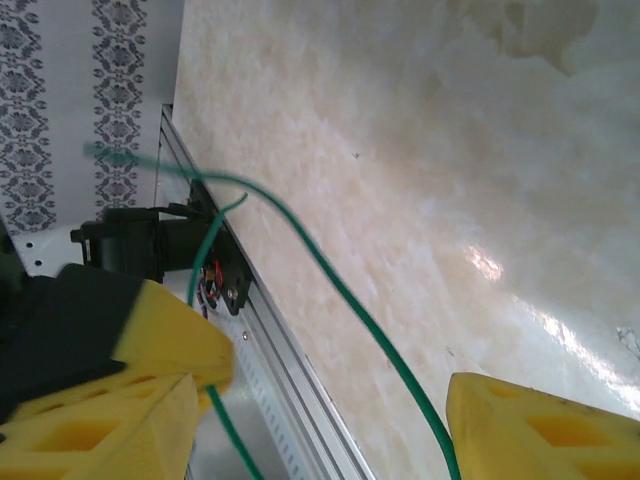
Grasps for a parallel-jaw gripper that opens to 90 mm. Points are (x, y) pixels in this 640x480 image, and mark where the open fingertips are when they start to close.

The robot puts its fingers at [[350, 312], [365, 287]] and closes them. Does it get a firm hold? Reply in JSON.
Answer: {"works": true}

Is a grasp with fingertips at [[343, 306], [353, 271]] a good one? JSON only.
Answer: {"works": true}

